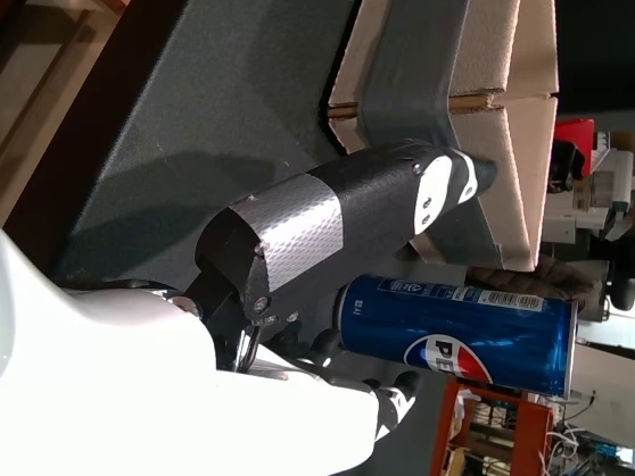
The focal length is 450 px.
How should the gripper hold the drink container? Gently around its middle, without crushing it
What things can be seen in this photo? A robot hand, a blue Pepsi can, a taped cardboard box, a dark tabletop and a cluttered room with red shelving are in view.
Find out if the spot at (549, 281) is farther than 130 centimetres from the camera
Answer in JSON. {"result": true}
What's the depth to the spot at (618, 85), in cm? Answer in JSON. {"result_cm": 268}
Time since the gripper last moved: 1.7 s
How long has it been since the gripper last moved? It has been 1.7 seconds since the gripper last moved.
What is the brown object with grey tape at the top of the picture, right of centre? An open cardboard box
The spot at (527, 47) nearer to the lens than the spot at (406, 16)? Answer in JSON. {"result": false}
